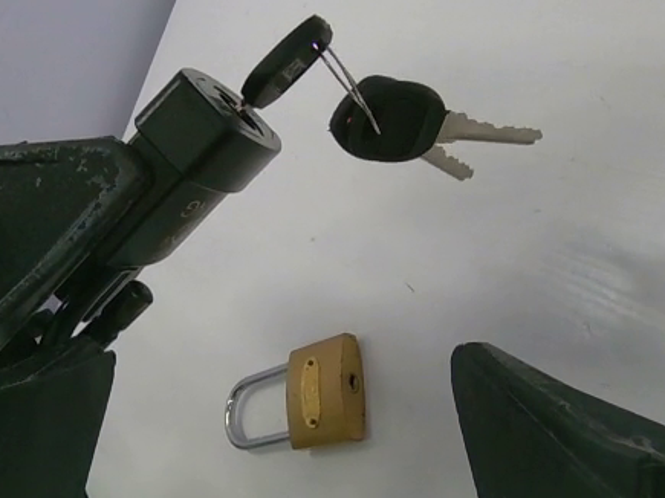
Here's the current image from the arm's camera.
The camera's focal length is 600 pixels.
Q: Hey, which is nearer the camera, the spot at column 54, row 148 or the spot at column 187, row 350? Return JSON.
A: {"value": "spot at column 54, row 148"}
Q: nearer the camera? the spot at column 185, row 350 or the spot at column 419, row 268
Return JSON.
A: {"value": "spot at column 419, row 268"}
Q: Please estimate how far the spot at column 187, row 350 lies from the spot at column 393, row 428. Use centimeters. Return JSON.
A: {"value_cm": 21.6}
